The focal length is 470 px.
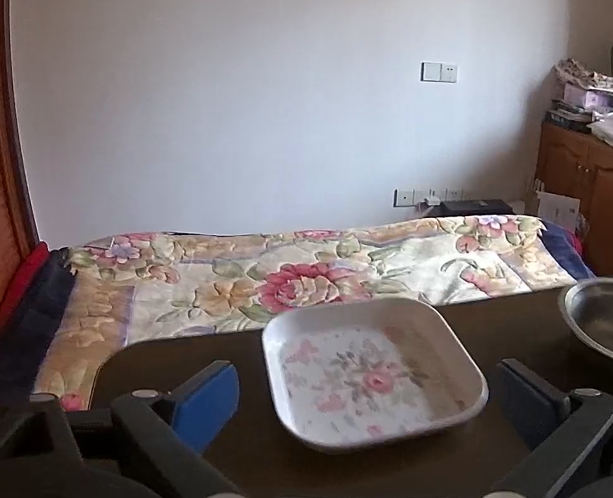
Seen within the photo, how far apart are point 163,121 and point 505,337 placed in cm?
177.6

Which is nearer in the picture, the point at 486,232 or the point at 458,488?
the point at 458,488

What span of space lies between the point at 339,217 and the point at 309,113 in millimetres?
500

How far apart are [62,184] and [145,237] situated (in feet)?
3.081

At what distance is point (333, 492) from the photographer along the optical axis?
0.804 feet

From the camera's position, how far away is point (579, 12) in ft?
5.779

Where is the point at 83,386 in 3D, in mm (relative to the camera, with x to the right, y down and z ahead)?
(-387, 229, 711)

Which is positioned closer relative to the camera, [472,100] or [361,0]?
[361,0]

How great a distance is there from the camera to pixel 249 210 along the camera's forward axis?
2.064m

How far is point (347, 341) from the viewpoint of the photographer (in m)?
0.364

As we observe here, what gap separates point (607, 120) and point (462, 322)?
1742mm

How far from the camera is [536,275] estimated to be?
1125 millimetres

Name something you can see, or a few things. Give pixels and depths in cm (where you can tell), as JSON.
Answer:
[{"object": "floral cover", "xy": [302, 282], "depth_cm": 112.7}, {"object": "dark table", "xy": [212, 350]}, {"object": "white square plate", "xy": [373, 374], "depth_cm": 33.2}]

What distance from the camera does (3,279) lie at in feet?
2.868

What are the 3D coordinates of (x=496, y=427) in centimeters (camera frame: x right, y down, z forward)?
(12.5, 12.1, 28.0)

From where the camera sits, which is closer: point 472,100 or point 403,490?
point 403,490

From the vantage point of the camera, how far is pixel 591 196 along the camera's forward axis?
1.708m

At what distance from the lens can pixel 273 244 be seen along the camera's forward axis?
1.297m
